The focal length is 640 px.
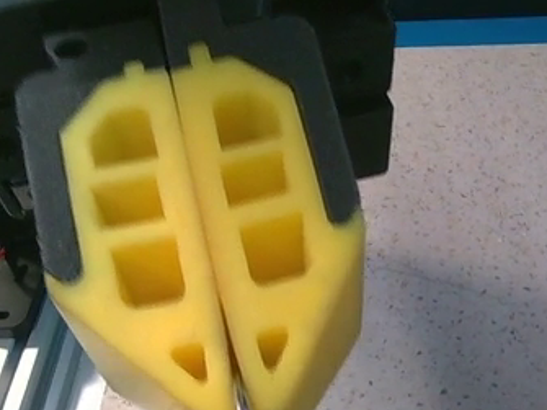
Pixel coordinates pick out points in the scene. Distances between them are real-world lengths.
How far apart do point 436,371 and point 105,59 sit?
29.7 cm

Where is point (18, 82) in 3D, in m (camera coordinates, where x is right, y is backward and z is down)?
(-0.051, -0.128, -0.024)

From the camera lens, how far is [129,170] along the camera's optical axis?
10.3cm

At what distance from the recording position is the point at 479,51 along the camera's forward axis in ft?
2.019

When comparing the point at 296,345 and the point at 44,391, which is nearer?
the point at 296,345

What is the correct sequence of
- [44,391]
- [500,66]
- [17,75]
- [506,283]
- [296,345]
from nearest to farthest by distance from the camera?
[296,345] < [17,75] < [44,391] < [506,283] < [500,66]

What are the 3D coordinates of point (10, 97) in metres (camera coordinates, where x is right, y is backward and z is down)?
(-0.053, -0.130, -0.022)

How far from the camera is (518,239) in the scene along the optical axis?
43.1 cm

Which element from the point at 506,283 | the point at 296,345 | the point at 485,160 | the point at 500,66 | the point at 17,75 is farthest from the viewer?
the point at 500,66

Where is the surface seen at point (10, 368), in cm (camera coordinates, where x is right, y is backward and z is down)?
(-15.6, -37.3, 9.7)

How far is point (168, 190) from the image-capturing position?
0.102 meters

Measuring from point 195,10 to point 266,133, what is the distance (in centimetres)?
2.7

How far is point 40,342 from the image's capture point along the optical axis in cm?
38.6

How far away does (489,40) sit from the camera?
644 millimetres

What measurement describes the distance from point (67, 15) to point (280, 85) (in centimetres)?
4.4

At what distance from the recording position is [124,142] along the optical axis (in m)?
0.110

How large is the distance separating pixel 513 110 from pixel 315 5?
1.455ft

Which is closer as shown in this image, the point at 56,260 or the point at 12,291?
the point at 56,260

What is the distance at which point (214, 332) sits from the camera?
94 mm

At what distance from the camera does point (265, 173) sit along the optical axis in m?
0.106

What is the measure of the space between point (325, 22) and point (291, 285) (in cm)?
7.3

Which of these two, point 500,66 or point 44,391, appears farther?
point 500,66

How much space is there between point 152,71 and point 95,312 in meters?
0.044
